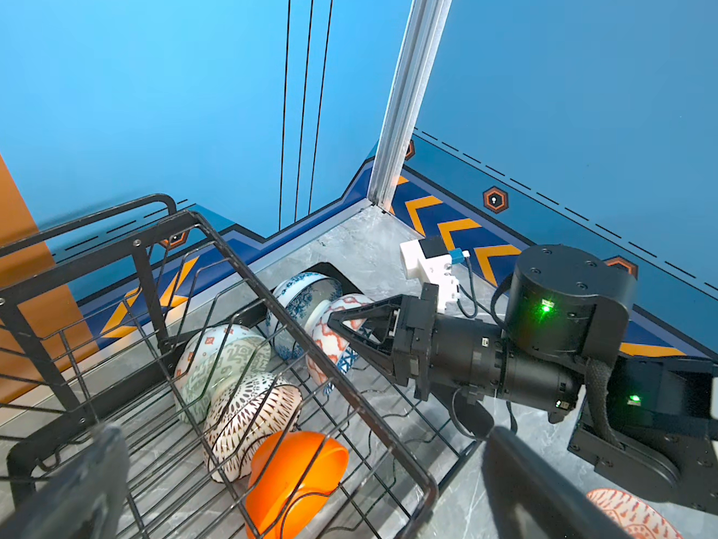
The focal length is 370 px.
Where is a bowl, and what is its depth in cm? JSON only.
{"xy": [283, 503], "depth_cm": 33.6}
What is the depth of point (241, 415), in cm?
35.3
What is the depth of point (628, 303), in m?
0.224
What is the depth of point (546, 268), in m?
0.255
